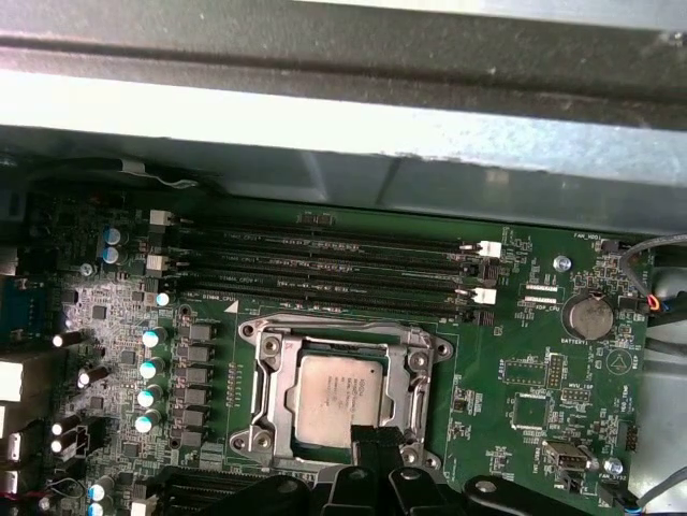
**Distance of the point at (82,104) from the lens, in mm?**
56 millimeters.

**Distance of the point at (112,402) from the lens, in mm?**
209 millimeters.

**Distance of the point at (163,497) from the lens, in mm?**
197 millimeters.

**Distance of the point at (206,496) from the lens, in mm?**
204 millimeters.

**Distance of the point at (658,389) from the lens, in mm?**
215 millimeters.

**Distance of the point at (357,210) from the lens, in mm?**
196 millimeters.

